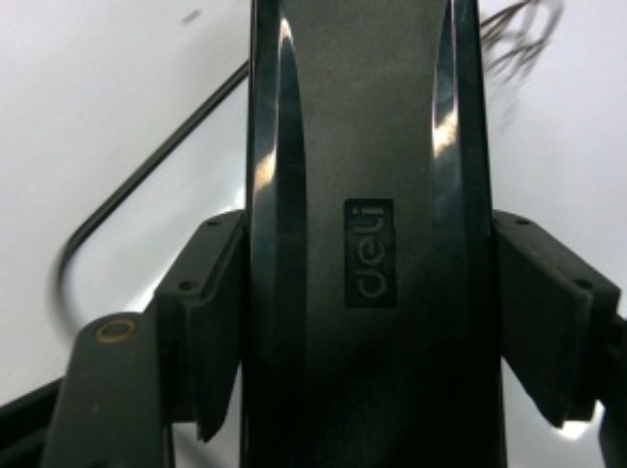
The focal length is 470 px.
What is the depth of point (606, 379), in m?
0.063
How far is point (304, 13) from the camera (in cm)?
9.1
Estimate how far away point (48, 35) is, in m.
0.136
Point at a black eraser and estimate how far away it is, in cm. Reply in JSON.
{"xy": [366, 223], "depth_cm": 8.4}
